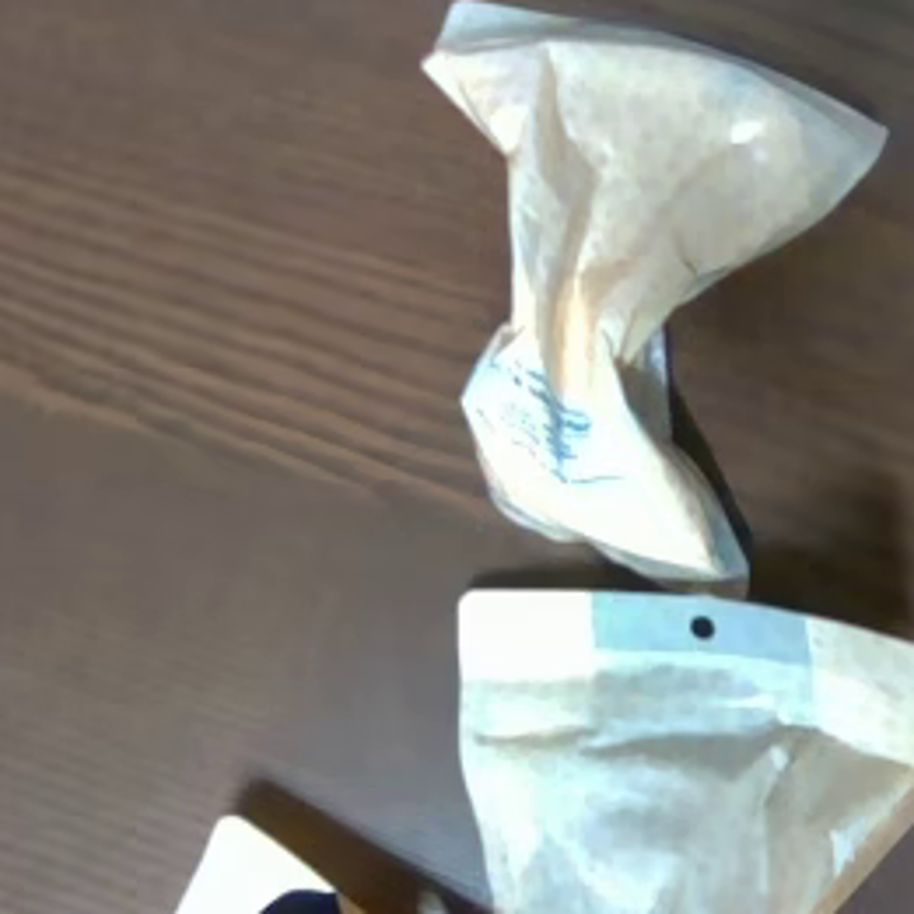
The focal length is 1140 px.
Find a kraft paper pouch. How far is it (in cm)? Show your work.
Location: (681, 159)
Edges: (523, 523), (673, 38)
Span in the image = sqrt((673 - 523)**2 + (523 - 38)**2) = 508 px
Actual span ~ 15.8 cm
Distance from the camera = focal length * actual span / span in the image = 1140 * 15.8 / 508 = 35.5 cm
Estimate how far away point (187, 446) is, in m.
0.386
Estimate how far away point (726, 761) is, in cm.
33.9
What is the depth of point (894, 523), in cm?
37.9
